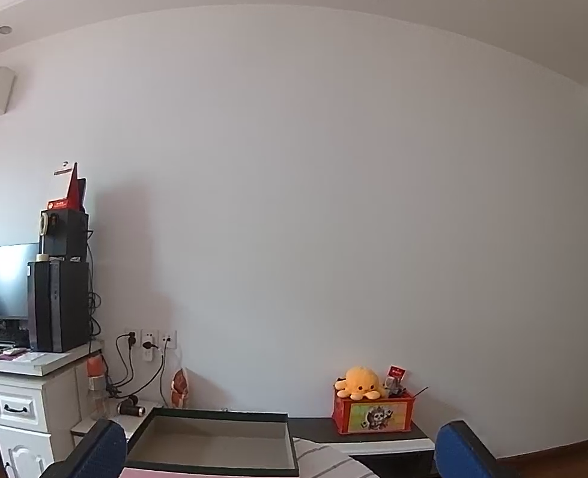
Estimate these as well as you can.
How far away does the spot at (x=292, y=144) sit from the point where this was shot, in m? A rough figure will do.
It's roughly 1.72 meters from the lens.
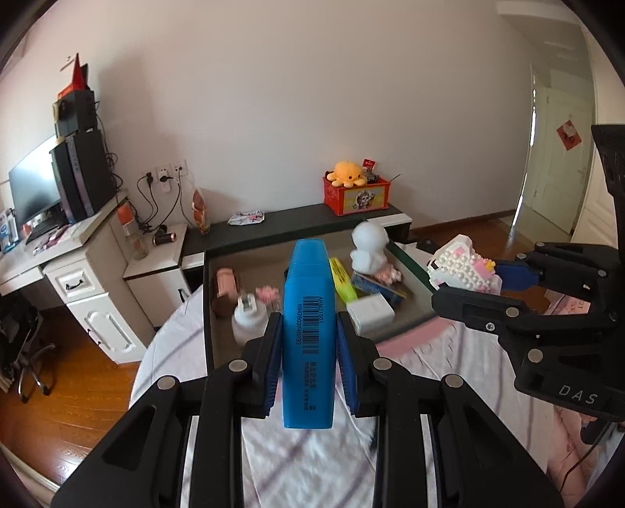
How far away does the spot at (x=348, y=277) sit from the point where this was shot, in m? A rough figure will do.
It's roughly 0.35 meters from the lens.
